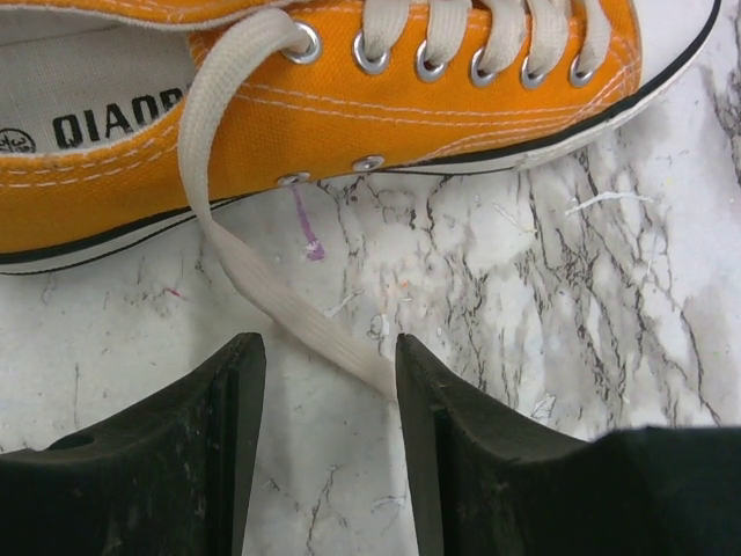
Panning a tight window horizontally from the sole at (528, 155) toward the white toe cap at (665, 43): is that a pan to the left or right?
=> right
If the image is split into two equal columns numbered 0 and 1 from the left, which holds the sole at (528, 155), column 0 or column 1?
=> column 1
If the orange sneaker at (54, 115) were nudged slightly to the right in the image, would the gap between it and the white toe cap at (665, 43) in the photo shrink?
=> yes
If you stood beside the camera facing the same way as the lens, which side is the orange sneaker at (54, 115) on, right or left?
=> left
